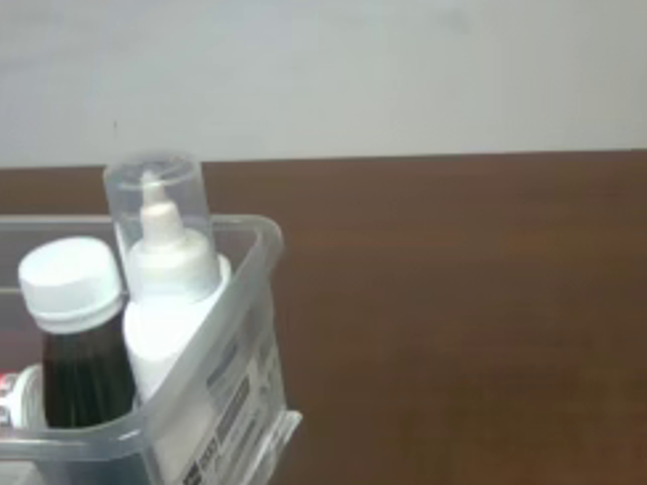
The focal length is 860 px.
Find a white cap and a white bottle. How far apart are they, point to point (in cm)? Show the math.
White cap: at (70, 271), depth: about 27.4 cm
White bottle: at (176, 269), depth: about 27.5 cm
Difference in the image plane: about 3.4 cm
Depth difference = 27.5 - 27.4 = 0.1 cm
Straight-line distance = sqrt(difference in the image plane^2 + depth difference^2) = sqrt(3.4^2 + 0.1^2) = 3.4 cm
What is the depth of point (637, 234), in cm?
50.2
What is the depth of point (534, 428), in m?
0.36
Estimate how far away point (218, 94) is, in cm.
62.7
